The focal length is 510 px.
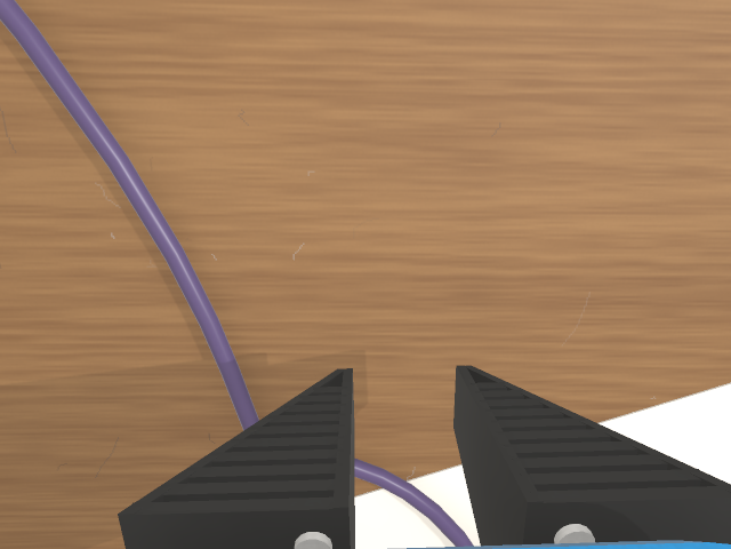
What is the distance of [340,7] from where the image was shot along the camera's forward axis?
0.394 ft

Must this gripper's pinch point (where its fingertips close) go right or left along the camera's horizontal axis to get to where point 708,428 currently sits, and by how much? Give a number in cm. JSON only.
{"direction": "right", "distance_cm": 9.8}

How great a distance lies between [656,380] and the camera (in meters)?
0.156

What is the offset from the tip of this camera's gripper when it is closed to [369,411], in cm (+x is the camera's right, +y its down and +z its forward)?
(-0.8, 1.1, 2.9)

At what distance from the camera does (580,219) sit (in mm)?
139

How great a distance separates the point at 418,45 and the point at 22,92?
0.313 feet

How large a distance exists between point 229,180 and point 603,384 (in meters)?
0.124

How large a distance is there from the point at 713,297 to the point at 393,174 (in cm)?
10.0

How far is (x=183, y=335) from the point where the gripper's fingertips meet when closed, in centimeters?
6.5

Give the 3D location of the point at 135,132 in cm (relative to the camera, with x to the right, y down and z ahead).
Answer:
(-5.7, -3.5, 12.6)

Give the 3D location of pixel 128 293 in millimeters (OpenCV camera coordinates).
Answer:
(-64, 5, 139)

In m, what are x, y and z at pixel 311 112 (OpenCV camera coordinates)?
(-0.013, -0.040, 0.127)

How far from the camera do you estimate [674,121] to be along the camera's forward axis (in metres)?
0.132

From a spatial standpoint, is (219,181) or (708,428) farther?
(708,428)

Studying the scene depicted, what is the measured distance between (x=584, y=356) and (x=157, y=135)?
0.435 ft

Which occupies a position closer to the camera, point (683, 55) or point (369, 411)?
point (683, 55)

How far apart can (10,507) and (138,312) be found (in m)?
0.080

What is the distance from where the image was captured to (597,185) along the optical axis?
5.36 inches

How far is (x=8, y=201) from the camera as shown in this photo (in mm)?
130

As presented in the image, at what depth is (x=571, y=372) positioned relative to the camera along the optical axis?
15.3 cm

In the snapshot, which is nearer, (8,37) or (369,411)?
(8,37)

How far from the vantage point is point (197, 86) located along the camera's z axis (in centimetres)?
12.4

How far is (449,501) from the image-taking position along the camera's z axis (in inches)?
6.52

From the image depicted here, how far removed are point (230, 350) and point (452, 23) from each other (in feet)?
0.333
